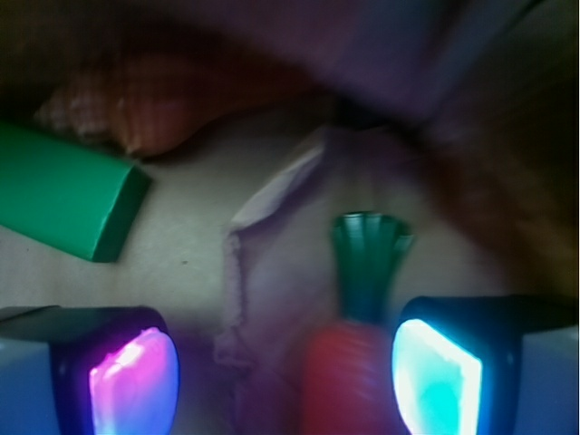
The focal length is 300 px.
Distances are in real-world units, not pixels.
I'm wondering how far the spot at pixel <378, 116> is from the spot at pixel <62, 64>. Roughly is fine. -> 4 inches or so.
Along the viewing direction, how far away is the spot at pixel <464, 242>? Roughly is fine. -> Close to 4 inches.
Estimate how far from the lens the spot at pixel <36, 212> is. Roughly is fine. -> Looks like 3 inches.
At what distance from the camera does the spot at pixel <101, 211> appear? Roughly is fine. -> It's about 3 inches away.
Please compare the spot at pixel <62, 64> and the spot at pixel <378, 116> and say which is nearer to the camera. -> That would be the spot at pixel <62, 64>.
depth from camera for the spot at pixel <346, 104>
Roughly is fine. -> 4 inches, roughly.
